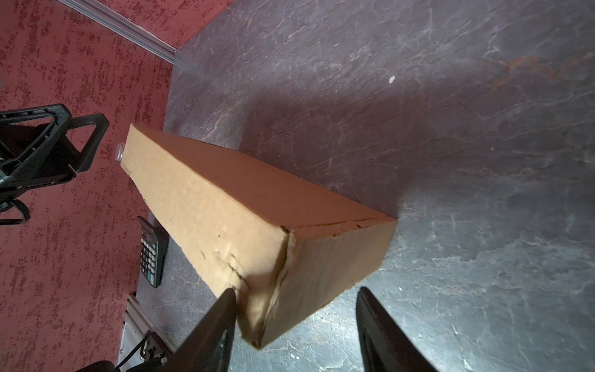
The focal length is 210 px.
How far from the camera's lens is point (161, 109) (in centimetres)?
70.2

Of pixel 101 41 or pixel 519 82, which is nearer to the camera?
pixel 519 82

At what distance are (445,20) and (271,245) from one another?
10.22 inches

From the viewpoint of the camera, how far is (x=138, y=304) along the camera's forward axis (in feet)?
1.872

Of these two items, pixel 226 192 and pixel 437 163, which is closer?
pixel 226 192

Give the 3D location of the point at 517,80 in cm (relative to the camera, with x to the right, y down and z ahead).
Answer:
(17.8, -7.5, 16.6)

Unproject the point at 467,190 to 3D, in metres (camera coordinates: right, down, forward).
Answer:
(0.146, 0.008, 0.176)

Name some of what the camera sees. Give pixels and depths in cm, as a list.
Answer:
- black calculator (151, 254): 51.0 cm

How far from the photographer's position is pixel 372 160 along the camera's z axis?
229 millimetres

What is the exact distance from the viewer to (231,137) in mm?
404

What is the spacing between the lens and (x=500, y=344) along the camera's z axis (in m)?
0.152

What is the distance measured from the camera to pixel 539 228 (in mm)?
148

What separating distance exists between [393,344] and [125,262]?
802 mm

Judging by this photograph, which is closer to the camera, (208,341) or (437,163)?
(208,341)

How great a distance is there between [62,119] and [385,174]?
346 mm

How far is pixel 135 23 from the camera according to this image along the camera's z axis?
61.1 centimetres

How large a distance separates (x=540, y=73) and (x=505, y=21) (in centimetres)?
5.2

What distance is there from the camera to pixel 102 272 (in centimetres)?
58.9
